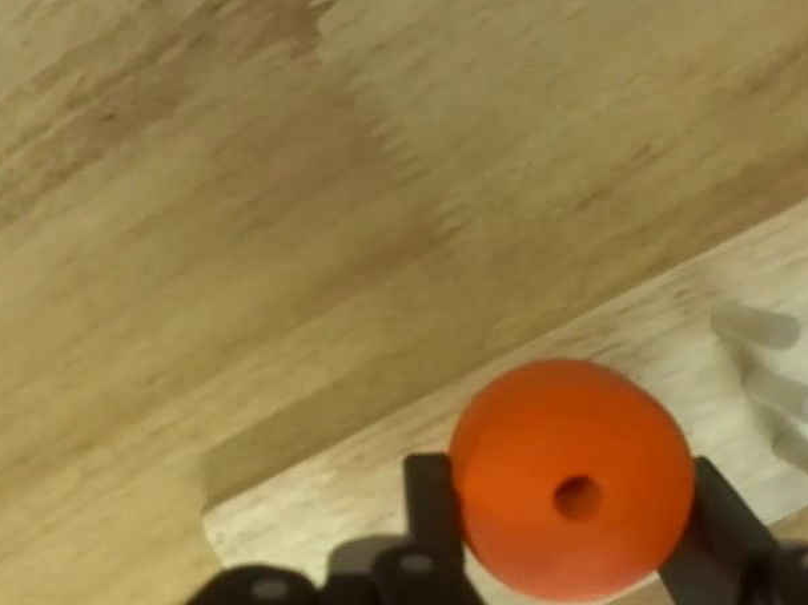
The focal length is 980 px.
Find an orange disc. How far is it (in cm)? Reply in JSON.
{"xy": [547, 428], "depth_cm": 14.7}
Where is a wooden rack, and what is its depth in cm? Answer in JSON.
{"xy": [309, 496], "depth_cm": 18.9}
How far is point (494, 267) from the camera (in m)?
0.193
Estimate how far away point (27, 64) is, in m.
0.186
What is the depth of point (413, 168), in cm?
18.9
